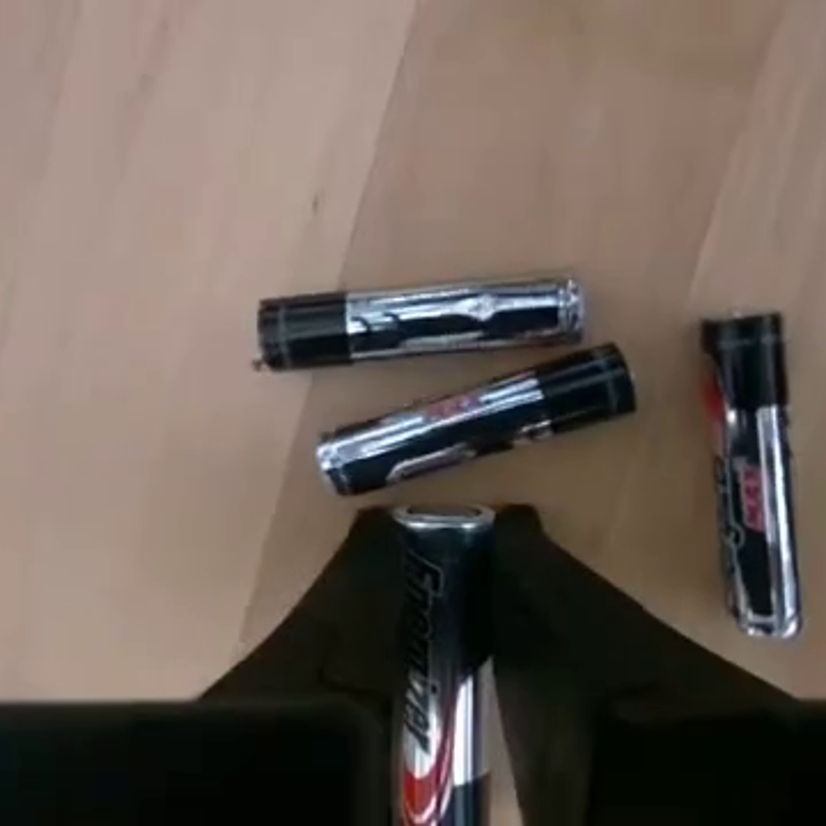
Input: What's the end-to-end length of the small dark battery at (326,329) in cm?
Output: I make the small dark battery at (326,329) about 3.7 cm.
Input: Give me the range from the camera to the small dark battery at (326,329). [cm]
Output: Its depth is about 8.4 cm.
